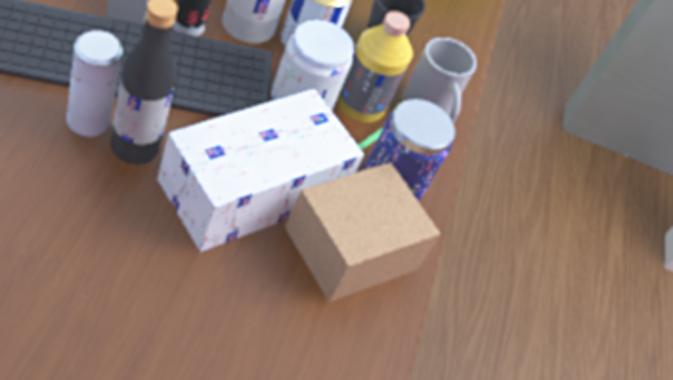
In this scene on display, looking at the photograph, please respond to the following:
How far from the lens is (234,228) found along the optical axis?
1.060m

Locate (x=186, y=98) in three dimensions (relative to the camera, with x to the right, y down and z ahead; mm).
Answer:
(-189, -116, 1170)

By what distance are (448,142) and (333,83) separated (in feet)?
0.548

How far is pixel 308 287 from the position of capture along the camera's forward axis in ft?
3.526

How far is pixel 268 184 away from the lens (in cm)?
103.2

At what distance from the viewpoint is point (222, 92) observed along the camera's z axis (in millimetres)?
1191

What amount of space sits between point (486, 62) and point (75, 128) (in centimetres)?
62.2

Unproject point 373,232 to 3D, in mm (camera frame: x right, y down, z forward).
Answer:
(39, 45, 1050)

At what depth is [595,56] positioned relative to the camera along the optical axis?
2.780 meters

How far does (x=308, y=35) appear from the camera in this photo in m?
1.158

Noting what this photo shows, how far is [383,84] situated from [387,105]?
0.057 meters

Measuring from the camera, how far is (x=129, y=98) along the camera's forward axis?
1.021 metres

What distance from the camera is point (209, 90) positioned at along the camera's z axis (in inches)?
46.72

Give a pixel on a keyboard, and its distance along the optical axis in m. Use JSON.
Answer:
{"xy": [48, 50], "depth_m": 1.150}
